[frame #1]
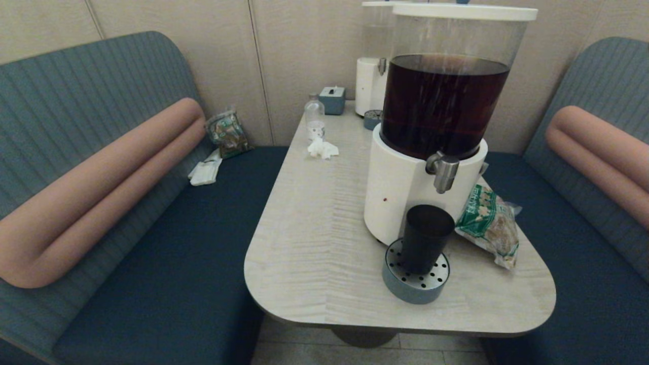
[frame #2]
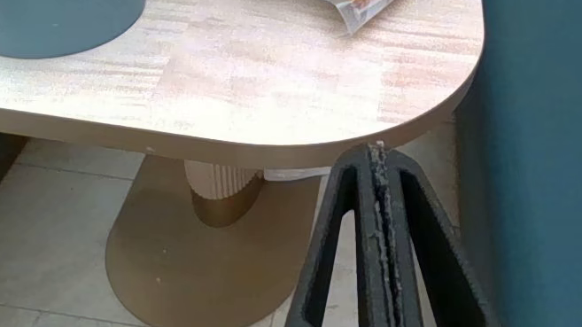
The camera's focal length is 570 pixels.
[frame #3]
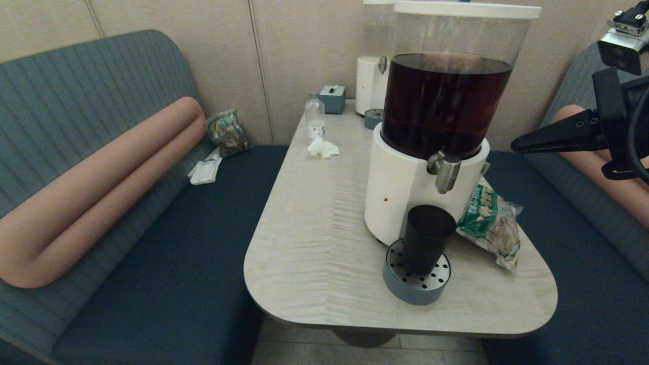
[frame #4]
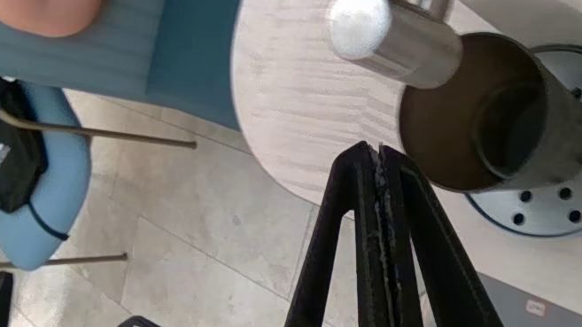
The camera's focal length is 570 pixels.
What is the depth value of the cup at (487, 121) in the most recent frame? 320 mm.
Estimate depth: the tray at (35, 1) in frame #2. 319 mm.
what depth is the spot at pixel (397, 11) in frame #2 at 384 mm.
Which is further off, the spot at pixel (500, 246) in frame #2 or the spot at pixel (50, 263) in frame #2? The spot at pixel (50, 263) in frame #2.
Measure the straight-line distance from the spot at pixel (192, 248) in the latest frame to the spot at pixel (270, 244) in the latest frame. 345 mm.
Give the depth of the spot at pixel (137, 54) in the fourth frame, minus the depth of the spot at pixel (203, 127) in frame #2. 960 mm.
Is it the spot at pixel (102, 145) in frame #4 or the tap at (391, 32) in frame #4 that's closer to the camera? The tap at (391, 32) in frame #4.
